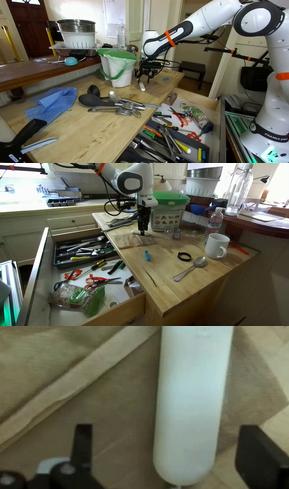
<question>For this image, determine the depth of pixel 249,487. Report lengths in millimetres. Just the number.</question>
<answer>160</answer>
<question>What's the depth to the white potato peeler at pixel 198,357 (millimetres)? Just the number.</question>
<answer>160</answer>
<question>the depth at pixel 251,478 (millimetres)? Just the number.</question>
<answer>159</answer>
